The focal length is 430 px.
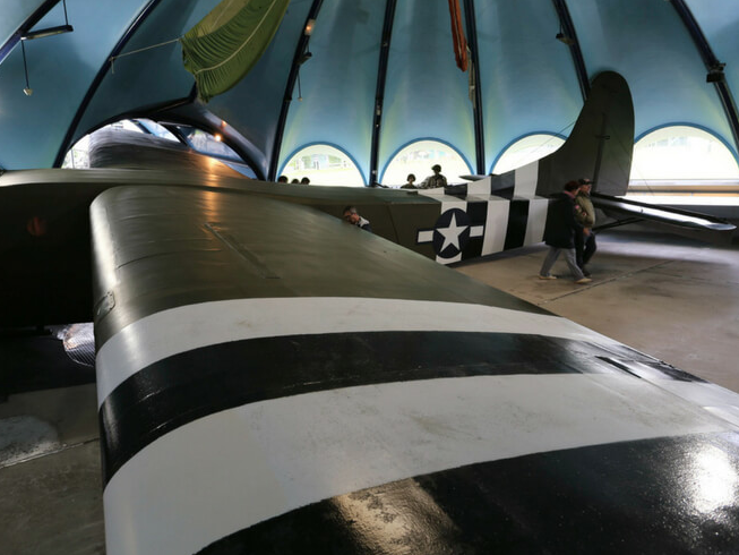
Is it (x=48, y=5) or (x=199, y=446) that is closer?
(x=199, y=446)

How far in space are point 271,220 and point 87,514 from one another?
199 cm

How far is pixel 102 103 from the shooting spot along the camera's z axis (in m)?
13.1

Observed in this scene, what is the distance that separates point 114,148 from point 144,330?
6840 mm

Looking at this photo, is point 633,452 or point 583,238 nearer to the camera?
point 633,452

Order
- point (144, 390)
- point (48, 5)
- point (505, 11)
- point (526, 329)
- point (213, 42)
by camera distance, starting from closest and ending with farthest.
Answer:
point (144, 390) < point (526, 329) < point (213, 42) < point (48, 5) < point (505, 11)

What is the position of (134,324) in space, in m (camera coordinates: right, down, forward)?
(-0.72, 0.14, 1.27)

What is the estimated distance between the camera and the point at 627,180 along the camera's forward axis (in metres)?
8.35

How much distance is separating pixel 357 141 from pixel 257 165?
15.1 feet

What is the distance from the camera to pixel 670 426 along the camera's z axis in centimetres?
102

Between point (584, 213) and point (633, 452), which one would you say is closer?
point (633, 452)

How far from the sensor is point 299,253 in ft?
7.47

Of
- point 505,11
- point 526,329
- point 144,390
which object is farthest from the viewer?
point 505,11

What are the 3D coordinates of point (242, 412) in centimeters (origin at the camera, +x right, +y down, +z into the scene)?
(-26, 27, 86)

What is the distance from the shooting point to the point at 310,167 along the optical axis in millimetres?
19919

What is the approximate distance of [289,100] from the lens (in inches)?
640

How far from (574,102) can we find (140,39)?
1461 cm

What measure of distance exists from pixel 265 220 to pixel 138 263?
4.28 ft

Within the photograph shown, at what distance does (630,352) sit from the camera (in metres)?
1.84

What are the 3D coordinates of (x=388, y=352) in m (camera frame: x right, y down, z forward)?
(0.05, 0.21, 1.22)

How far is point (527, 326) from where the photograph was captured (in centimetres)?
177

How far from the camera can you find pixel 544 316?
6.67ft

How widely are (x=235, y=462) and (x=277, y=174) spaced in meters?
19.2
